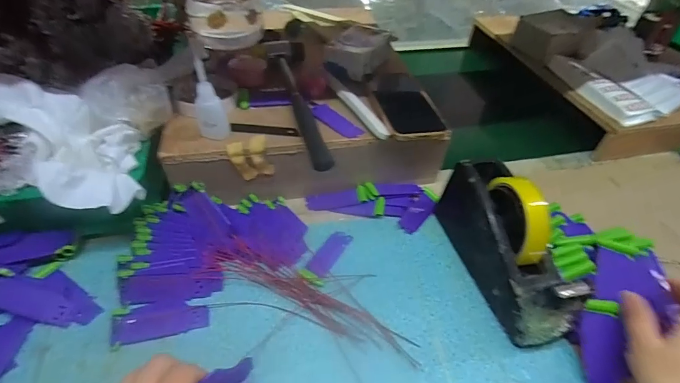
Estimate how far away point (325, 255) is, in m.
0.423
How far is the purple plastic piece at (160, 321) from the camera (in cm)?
35.9
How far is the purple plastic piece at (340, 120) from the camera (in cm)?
46.0
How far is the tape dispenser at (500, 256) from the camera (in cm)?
38.7
